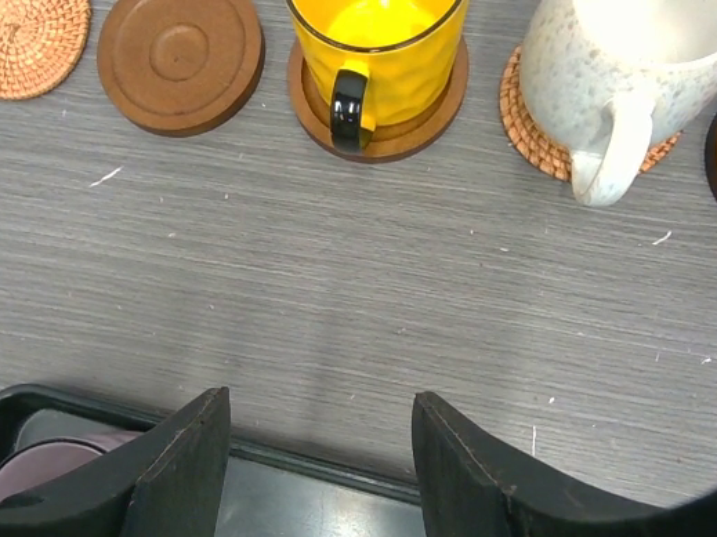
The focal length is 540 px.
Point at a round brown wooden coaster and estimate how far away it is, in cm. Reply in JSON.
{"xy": [178, 61], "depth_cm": 34.7}
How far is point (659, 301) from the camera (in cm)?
30.4
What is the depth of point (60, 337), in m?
0.35
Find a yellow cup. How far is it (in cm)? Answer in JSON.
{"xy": [379, 55], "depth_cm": 24.2}
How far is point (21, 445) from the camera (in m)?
0.34
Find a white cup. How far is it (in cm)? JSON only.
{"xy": [618, 75], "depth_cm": 23.0}
